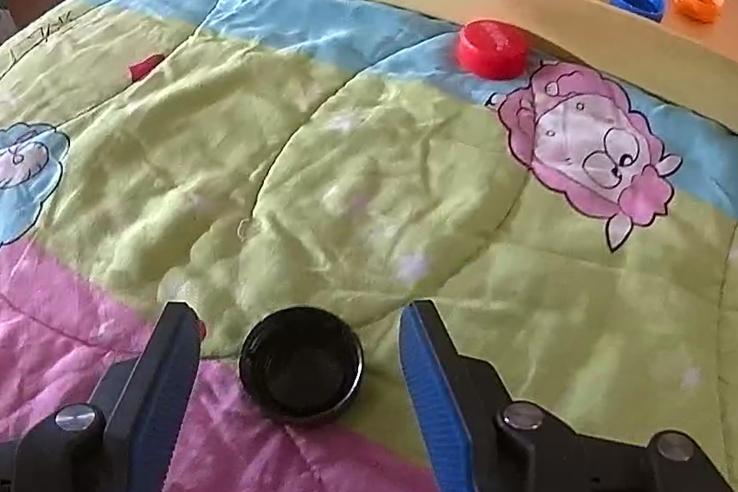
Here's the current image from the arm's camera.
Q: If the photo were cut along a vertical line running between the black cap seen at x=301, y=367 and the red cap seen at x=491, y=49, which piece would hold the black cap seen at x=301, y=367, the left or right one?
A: left
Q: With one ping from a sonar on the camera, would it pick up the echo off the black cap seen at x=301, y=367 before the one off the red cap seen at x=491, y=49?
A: yes
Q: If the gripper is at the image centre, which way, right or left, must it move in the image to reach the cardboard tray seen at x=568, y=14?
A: right
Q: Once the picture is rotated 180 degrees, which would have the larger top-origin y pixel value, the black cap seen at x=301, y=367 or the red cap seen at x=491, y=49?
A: the red cap
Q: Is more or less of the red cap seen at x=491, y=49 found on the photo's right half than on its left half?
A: more
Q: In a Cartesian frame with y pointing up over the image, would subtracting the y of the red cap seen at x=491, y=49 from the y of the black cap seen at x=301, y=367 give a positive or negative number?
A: negative
